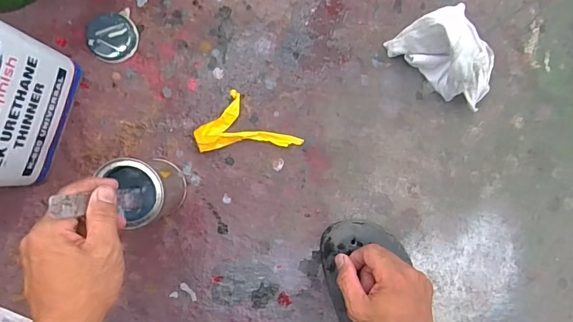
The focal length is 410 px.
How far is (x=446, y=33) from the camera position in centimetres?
47.5

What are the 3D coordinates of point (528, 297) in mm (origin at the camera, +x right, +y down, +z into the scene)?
(335, 189, 526)

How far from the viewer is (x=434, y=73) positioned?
532 mm

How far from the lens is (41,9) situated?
0.557 m

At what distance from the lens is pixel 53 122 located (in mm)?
513

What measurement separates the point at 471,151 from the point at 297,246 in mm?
270

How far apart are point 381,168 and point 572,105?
0.950 feet

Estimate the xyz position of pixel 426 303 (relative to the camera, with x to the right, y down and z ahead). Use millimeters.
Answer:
(155, 157, 426)

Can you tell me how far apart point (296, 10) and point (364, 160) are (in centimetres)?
21.9

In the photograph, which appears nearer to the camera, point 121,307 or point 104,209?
point 104,209

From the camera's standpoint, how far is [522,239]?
532mm

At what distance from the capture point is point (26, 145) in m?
0.477

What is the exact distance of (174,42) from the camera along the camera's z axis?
0.550m

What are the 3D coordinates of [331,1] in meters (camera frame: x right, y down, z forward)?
(0.062, -0.213, 0.553)

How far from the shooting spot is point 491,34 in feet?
1.808

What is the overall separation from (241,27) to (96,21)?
0.180 metres

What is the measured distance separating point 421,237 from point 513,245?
132mm

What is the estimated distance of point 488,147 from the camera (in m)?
0.539

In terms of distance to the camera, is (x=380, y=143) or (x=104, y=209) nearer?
(x=104, y=209)

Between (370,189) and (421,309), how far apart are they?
0.174 m

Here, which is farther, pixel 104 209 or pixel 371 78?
pixel 371 78
